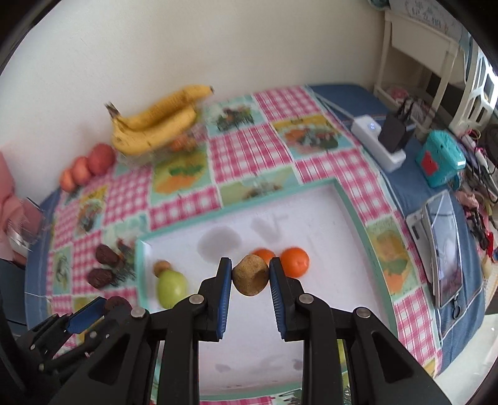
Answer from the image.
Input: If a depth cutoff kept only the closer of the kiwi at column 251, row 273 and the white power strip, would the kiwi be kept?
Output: yes
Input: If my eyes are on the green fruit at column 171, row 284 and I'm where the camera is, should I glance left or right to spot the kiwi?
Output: right
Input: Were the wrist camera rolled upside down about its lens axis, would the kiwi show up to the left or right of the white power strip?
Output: right
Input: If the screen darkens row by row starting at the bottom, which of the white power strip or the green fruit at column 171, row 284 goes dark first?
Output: the green fruit
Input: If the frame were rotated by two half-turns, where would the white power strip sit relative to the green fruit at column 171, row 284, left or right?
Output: right
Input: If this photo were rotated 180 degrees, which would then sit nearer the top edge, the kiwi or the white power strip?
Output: the kiwi
